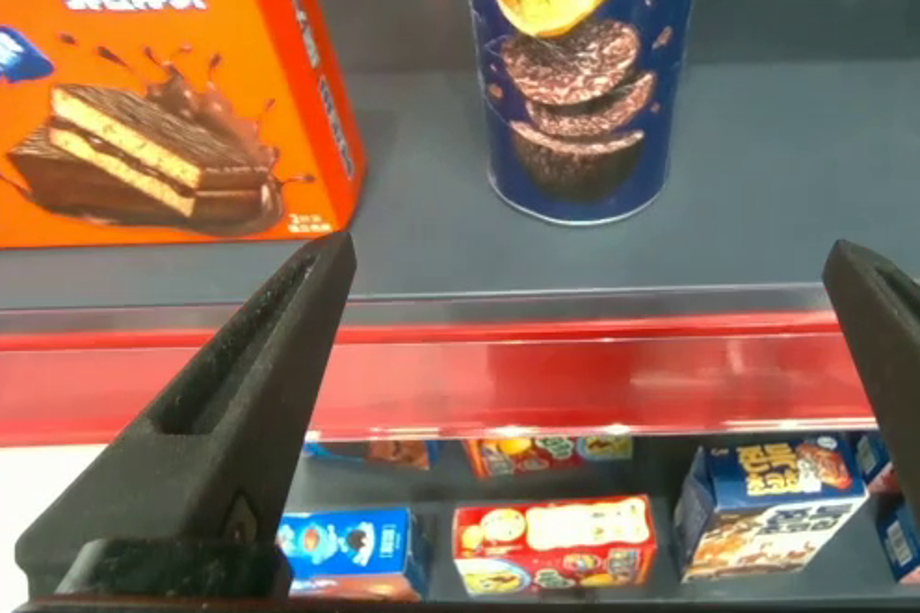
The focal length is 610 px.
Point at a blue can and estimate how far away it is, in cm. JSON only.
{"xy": [580, 12], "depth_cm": 16.0}
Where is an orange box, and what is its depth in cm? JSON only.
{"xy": [151, 123], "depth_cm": 17.9}
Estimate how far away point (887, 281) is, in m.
0.109
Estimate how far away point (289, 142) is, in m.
0.186
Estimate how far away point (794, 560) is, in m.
0.469
